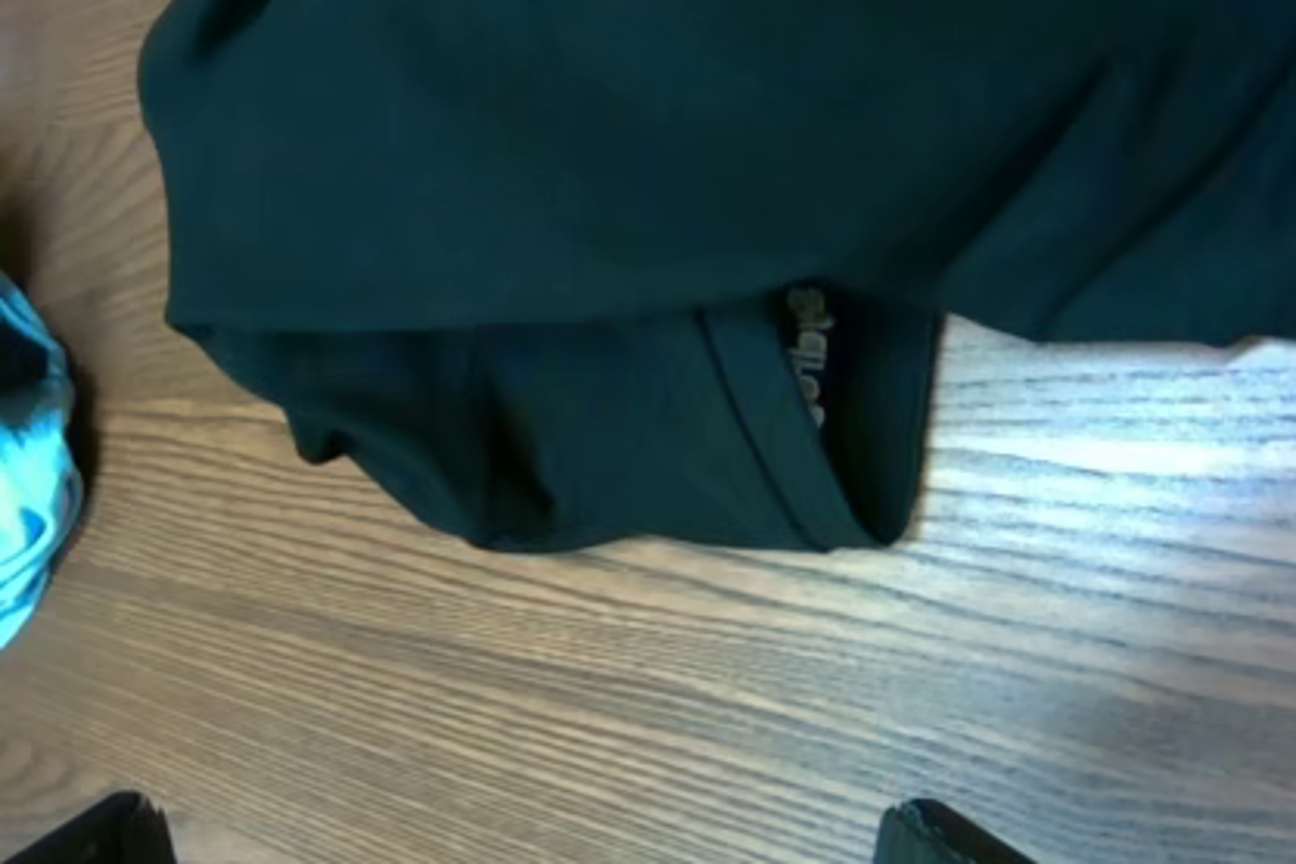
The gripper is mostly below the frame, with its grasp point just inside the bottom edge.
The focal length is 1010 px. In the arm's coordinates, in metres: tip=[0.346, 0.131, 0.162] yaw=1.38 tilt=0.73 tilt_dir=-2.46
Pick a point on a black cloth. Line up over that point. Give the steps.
Black cloth: at (533, 138)
Spot straight below the gripper: (935, 636)
Gap right in the image ≈ -0.059 m
Gap up in the image ≈ 0.106 m
Image right, in the arm's axes = (cos(yaw), sin(yaw)) = (cos(1.38), sin(1.38)) = (0.190, 0.982)
Image up, in the arm's axes = (-sin(yaw), cos(yaw)) = (-0.982, 0.190)
Move = gap right × image right + gap up × image up = -0.059 × (0.190, 0.982) + 0.106 × (-0.982, 0.190) = (-0.115, -0.038) m
Goal = tip + move = (0.346, 0.131) + (-0.115, -0.038) = (0.231, 0.093) m
Distance to move = √((-0.115)² + (-0.038)²) = 0.121 m
Lined up to begin with (within 0.02 m)? 0.121 ≥ 0.02, so no
